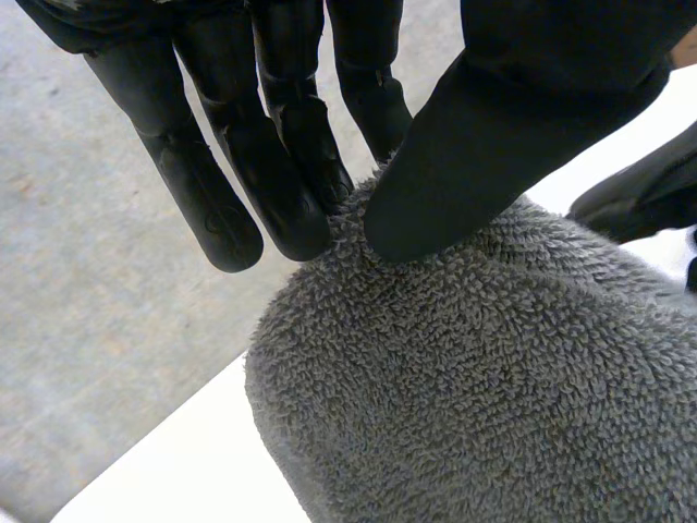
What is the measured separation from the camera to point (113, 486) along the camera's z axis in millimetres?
617

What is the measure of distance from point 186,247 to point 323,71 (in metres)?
0.399

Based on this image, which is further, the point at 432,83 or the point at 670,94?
the point at 432,83

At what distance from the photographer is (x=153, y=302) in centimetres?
68.9

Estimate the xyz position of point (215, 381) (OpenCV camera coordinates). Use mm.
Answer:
(-227, 197, 719)

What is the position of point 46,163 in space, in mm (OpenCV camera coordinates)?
(-437, -146, 610)

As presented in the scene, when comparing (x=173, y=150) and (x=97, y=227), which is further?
(x=97, y=227)

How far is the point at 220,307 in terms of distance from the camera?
0.735 metres

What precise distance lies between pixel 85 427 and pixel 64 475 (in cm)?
7.7

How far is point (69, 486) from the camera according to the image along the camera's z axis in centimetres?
66.0

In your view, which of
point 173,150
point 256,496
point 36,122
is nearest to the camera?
point 173,150

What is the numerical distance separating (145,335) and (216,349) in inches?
4.56

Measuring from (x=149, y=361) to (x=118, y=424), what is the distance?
0.110m

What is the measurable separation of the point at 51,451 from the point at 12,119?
1.611ft

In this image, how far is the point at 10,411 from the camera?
0.619 metres

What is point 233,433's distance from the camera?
0.544 m

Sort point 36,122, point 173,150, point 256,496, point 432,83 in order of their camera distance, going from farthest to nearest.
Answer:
point 432,83, point 36,122, point 256,496, point 173,150

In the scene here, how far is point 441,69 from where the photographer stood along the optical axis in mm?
884

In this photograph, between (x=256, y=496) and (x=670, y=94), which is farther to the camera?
(x=670, y=94)

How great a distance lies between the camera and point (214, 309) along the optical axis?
731 millimetres

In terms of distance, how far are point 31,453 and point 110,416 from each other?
0.112 meters

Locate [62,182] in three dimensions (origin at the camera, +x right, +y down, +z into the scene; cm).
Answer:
(-42.0, -12.1, 62.0)

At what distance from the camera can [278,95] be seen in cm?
13.5
